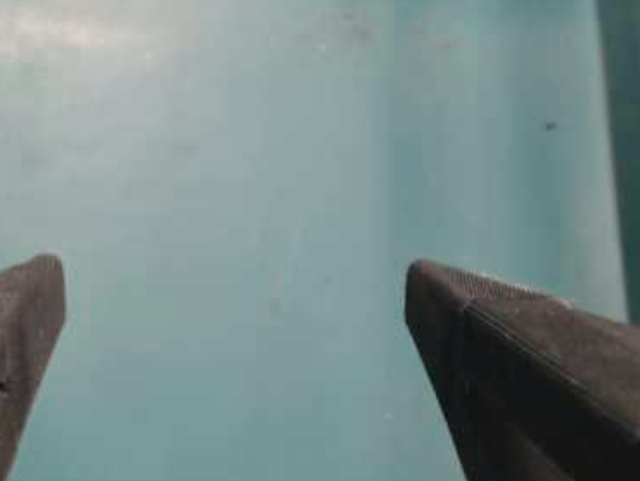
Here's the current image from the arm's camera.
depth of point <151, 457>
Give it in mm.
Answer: I'd say 283 mm.
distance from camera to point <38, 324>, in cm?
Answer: The camera is 15.2 cm from point <38, 324>.
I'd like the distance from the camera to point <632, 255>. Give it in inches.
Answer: Its depth is about 13.4 in.
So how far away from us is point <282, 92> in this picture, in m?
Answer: 0.362 m from the camera.
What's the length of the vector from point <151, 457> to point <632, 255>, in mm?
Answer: I get 157 mm.
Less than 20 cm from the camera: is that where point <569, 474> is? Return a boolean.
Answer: true
